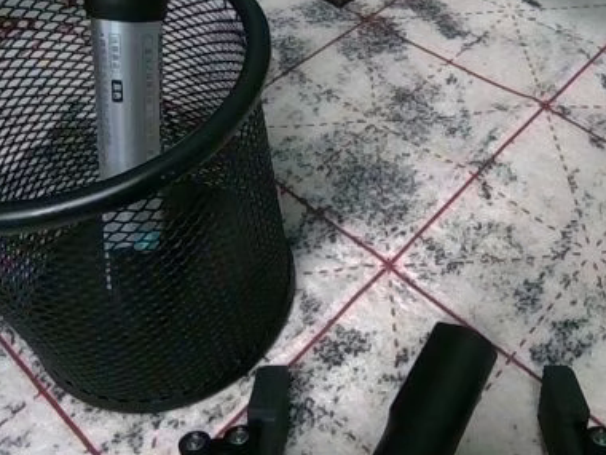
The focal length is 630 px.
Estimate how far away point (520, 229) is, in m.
0.219
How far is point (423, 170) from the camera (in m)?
0.236
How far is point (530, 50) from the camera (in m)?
0.281
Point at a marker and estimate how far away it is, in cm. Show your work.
Location: (432, 380)
Edges: (389, 414), (456, 444)
Apparent size = sqrt((456 - 389)**2 + (444 - 414)**2) = 73 px
Physical size ~ 1.9 cm
Distance from the camera = focal length * physical size / apparent size = 630 * 1.9 / 73 = 16.4 cm
